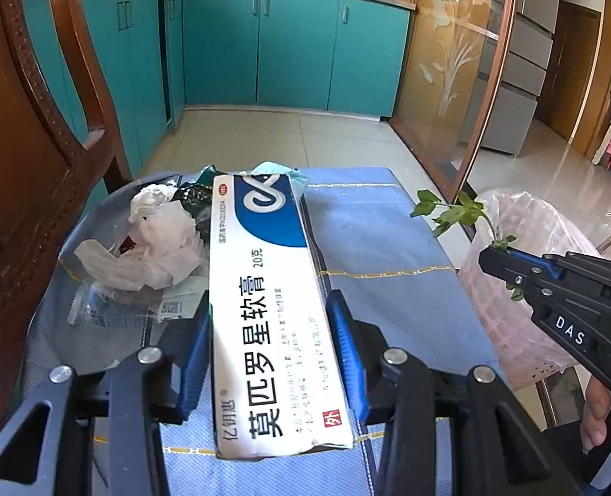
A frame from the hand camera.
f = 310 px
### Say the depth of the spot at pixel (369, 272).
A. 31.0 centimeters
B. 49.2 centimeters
A

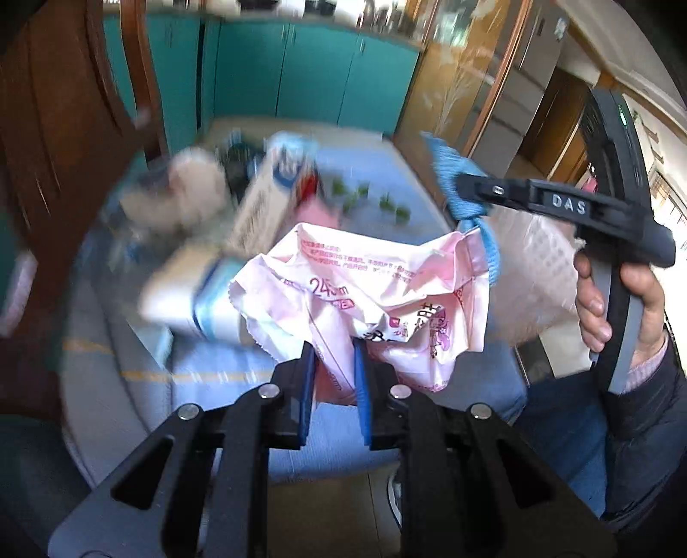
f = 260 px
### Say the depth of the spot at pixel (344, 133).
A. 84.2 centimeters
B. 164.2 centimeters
B

